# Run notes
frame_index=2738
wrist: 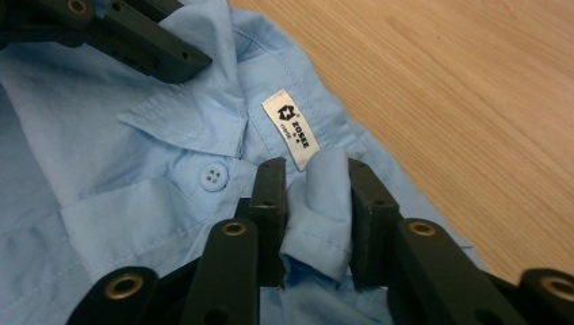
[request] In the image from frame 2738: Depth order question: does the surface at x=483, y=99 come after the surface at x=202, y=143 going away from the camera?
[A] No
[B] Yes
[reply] [B] Yes
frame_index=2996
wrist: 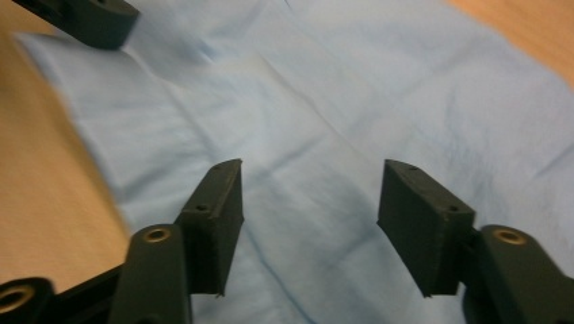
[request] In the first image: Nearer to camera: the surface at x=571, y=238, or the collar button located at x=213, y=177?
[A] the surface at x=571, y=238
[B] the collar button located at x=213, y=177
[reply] [B] the collar button located at x=213, y=177
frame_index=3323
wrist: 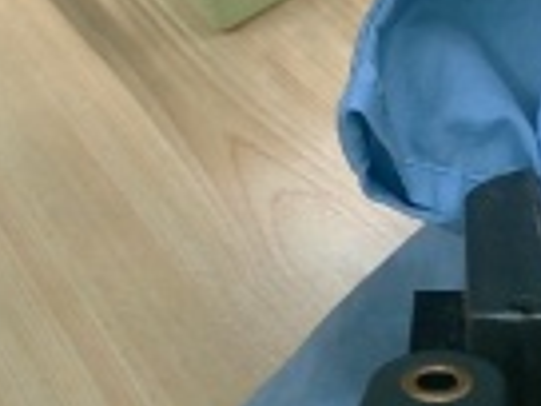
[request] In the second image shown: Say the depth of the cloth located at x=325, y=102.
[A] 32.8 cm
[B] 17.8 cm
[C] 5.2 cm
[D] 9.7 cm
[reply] [B] 17.8 cm
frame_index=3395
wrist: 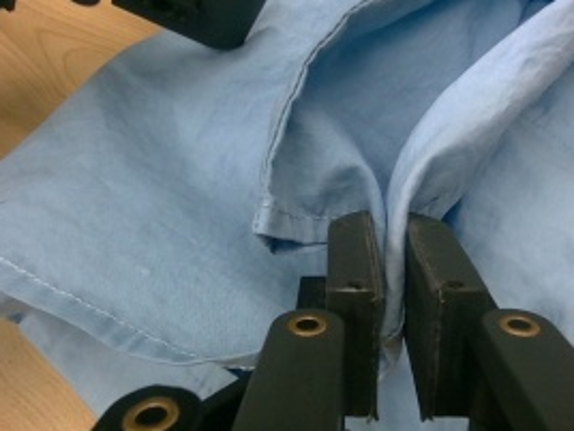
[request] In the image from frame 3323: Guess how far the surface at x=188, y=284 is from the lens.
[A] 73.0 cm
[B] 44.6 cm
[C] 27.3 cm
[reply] [C] 27.3 cm
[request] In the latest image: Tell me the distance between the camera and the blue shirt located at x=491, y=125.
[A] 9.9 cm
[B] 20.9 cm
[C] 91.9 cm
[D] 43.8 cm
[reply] [A] 9.9 cm
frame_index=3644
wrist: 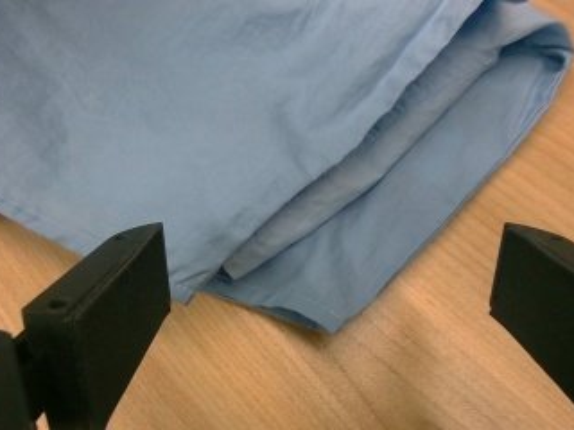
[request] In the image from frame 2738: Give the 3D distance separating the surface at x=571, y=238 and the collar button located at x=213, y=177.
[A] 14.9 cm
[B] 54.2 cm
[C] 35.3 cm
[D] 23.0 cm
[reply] [A] 14.9 cm
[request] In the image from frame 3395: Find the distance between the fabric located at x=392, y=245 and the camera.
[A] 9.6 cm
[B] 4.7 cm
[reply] [A] 9.6 cm
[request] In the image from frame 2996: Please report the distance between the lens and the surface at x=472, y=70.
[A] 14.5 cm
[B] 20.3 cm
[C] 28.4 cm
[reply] [B] 20.3 cm
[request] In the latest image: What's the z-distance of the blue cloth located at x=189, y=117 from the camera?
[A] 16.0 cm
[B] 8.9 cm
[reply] [A] 16.0 cm
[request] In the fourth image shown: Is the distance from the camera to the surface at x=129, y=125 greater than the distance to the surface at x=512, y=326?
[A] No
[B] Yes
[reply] [B] Yes
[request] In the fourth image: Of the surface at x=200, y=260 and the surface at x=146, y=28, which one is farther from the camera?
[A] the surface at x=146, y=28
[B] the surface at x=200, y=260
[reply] [A] the surface at x=146, y=28
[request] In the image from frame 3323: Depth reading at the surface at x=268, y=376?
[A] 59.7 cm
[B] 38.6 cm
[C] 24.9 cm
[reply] [C] 24.9 cm
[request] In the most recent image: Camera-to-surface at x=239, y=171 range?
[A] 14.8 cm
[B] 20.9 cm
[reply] [A] 14.8 cm
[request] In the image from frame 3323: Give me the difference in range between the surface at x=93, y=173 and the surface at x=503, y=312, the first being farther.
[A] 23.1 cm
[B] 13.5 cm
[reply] [A] 23.1 cm
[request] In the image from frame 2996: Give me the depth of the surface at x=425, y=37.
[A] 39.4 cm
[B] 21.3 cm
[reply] [B] 21.3 cm
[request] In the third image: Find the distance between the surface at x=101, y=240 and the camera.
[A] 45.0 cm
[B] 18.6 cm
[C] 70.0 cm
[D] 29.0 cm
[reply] [D] 29.0 cm
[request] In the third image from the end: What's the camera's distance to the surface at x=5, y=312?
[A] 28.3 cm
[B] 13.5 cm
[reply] [A] 28.3 cm
